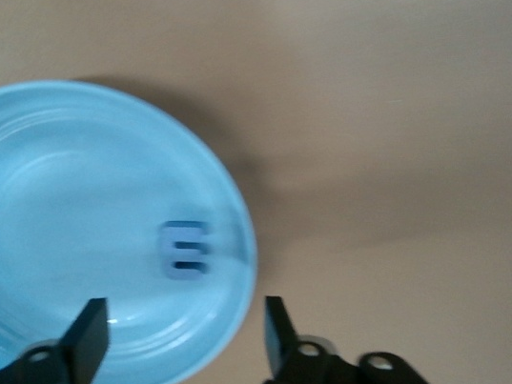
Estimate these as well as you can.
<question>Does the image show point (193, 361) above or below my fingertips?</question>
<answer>below</answer>
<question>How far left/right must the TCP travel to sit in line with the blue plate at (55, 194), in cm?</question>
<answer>7.7 to the left</answer>
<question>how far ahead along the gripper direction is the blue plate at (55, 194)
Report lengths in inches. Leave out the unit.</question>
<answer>1.9</answer>
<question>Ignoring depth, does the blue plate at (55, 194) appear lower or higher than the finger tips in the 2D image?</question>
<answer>higher</answer>
